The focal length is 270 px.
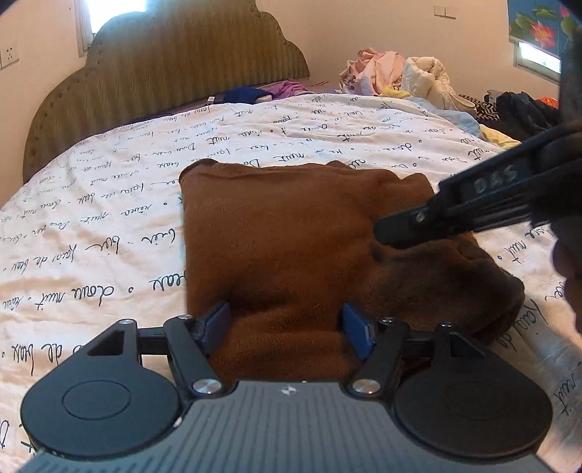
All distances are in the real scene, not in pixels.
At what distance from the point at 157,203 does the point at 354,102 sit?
55.5 cm

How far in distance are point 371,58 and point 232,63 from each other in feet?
2.73

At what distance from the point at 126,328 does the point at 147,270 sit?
0.13 metres

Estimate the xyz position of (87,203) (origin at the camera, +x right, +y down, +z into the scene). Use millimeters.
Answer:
(-278, -57, 301)

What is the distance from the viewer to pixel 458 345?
0.08m

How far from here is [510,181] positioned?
3.14 inches

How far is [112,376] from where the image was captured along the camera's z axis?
0.182 feet

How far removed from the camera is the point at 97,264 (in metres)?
0.21

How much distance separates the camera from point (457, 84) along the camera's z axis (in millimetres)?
1446

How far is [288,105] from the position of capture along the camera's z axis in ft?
1.97

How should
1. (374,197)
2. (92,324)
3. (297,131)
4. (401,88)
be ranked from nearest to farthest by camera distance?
(92,324), (374,197), (297,131), (401,88)

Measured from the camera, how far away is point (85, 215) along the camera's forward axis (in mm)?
277

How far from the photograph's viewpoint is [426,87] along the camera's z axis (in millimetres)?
686

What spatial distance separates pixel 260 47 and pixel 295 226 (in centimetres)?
181.5

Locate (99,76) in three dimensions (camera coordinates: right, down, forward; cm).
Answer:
(-76.8, -68.6, 75.2)

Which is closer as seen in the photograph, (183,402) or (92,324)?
(183,402)

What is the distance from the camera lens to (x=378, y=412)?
1.99 inches

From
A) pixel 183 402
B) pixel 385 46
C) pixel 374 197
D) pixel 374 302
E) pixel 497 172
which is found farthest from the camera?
pixel 385 46

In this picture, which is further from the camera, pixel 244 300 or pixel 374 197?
pixel 374 197

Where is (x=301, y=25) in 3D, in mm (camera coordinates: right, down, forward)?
(112, -1810, 1706)

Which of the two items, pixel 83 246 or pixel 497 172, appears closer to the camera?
pixel 497 172

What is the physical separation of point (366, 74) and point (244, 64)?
969 millimetres

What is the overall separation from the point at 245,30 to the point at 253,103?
2.679 feet
